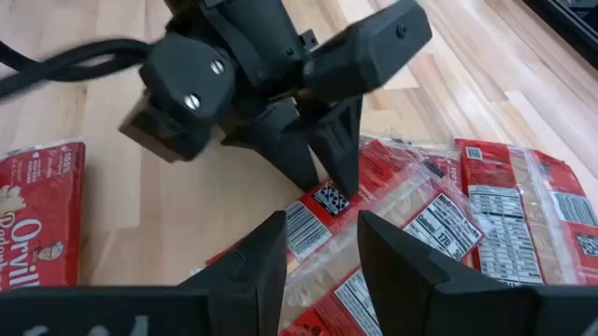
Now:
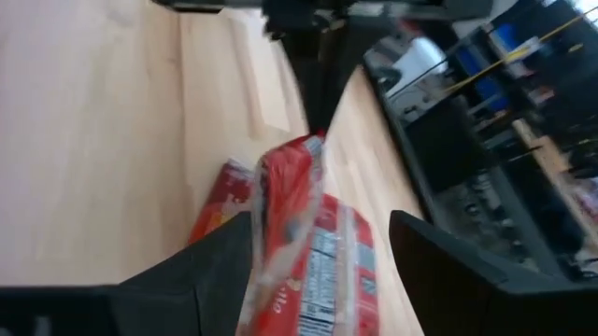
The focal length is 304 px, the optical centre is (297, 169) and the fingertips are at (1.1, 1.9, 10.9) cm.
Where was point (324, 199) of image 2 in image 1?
[485, 149]
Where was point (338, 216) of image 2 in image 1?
[514, 164]
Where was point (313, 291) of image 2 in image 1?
[506, 265]
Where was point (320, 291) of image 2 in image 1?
[516, 263]
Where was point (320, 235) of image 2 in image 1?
[493, 194]
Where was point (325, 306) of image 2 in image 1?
[528, 281]
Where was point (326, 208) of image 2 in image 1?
[493, 159]
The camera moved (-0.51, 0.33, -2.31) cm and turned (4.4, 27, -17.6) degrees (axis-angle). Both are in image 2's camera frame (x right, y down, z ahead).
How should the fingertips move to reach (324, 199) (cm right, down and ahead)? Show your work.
Same point in image 1: (485, 149)
Lens distortion: small
With the camera's turn undone = (485, 149) rotated by (-4.4, -27, 17.6) degrees = (319, 203)
Shift in x = 319 - 324 = -5 px, too small to triangulate
Depth: about 34.0 cm
Right of the camera = (x - centre x) * depth / focal length = (324 - 297) * 34.0 / 304 = 3.0 cm
Down from the camera = (y - centre y) * depth / focal length = (199 - 169) * 34.0 / 304 = 3.4 cm
From the fingertips = (right, down, depth) - fingertips = (3.0, 3.4, 34.0) - (1.1, 1.9, 10.9) = (1.9, 1.5, 23.1) cm
Between the fingers? no
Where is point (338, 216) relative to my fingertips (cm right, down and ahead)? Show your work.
Same point in image 1: (514, 164)
Lens distortion: small
With the camera's turn undone = (514, 164) rotated by (-4.4, -27, 17.6) degrees = (335, 221)
Shift in y = 221 - 216 = 5 px, too small to triangulate
Depth: about 34.0 cm
Right of the camera = (x - centre x) * depth / focal length = (338 - 297) * 34.0 / 304 = 4.6 cm
Down from the camera = (y - centre y) * depth / focal length = (216 - 169) * 34.0 / 304 = 5.3 cm
From the fingertips = (right, down, depth) - fingertips = (4.6, 5.3, 34.0) - (1.1, 1.9, 10.9) = (3.5, 3.4, 23.1) cm
Between the fingers? no
